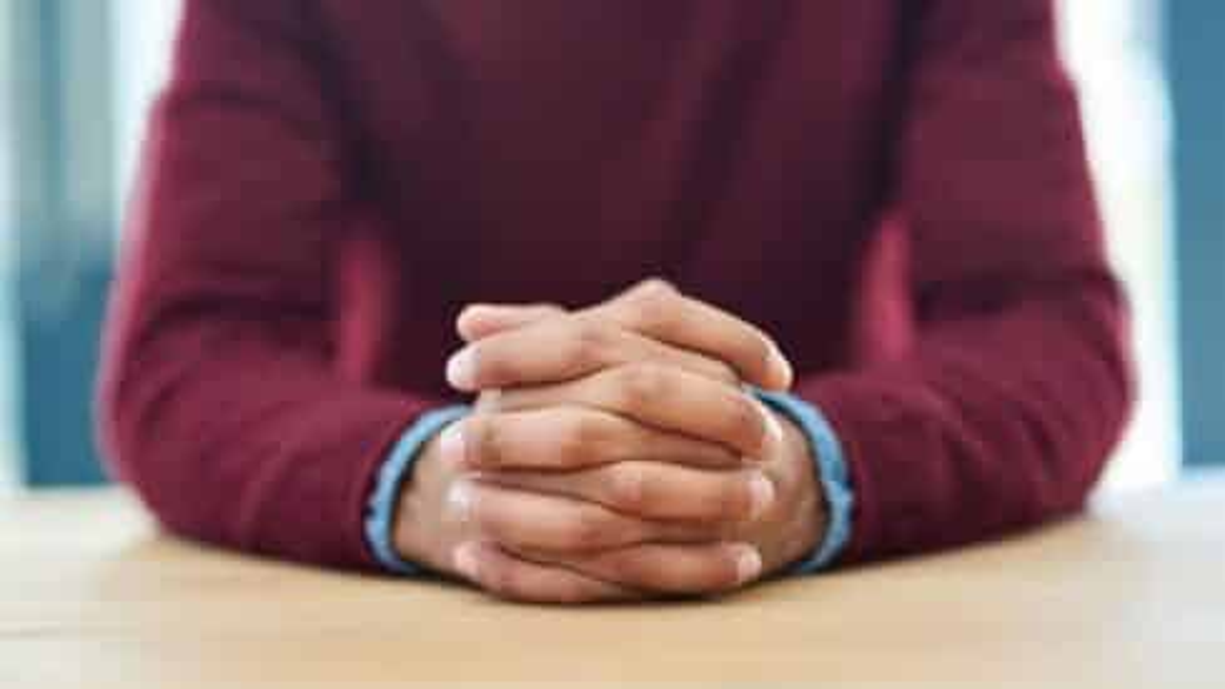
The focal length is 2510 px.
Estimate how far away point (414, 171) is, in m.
1.23
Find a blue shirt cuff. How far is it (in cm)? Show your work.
Position in the image: (825, 477)
Edges: (800, 399), (837, 554)
Span in pixels = √((837 - 800)² + (554 - 399)²) = 159 px
Actual span ≈ 6.0 cm
Distance = focal length · actual span / span in pixels = 2510 · 6.0 / 159 = 94.7 cm
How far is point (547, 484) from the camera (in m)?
0.88
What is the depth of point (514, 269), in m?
1.24
